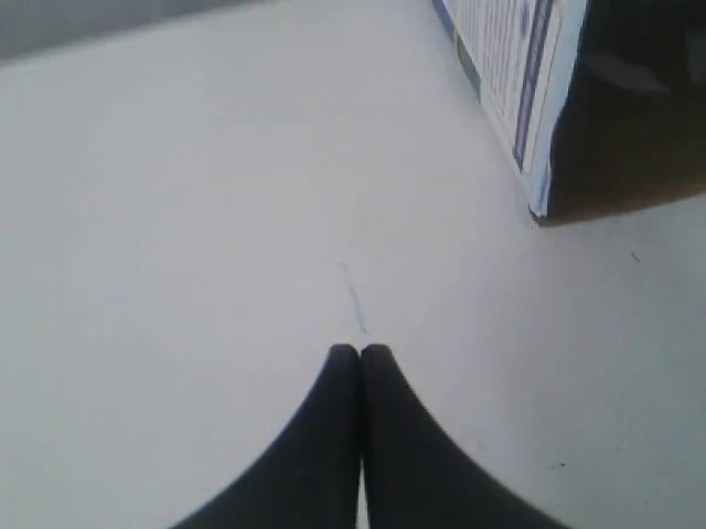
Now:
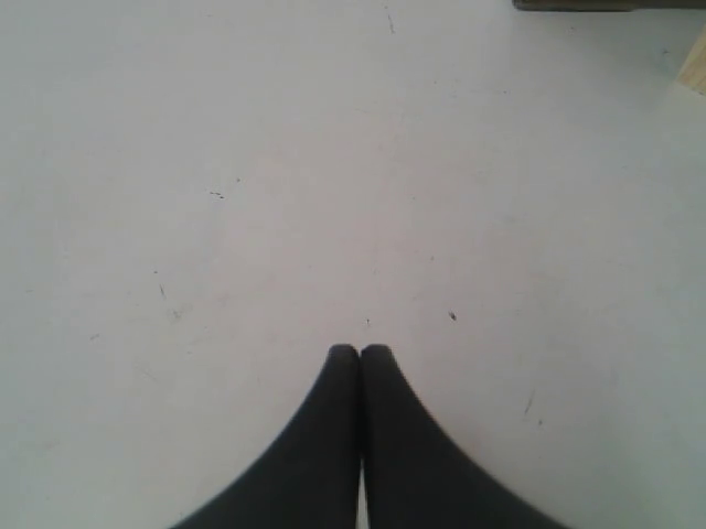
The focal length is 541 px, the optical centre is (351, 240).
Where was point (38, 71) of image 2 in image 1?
out of view
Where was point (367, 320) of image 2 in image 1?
out of view
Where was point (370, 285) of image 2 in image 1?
out of view
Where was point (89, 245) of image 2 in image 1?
out of view
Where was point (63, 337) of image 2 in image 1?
out of view
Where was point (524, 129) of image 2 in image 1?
out of view
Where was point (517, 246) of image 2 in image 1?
out of view
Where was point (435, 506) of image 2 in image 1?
on the gripper
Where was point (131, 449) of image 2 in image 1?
out of view
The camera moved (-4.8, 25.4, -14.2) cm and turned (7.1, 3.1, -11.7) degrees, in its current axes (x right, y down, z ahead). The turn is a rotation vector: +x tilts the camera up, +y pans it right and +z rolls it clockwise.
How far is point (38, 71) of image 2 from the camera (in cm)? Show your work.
In image 1: out of view, so can't triangulate
Estimated depth ≈ 36.0 cm
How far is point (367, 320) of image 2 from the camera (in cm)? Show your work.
In image 1: out of view, so can't triangulate
Estimated depth ≈ 24.6 cm
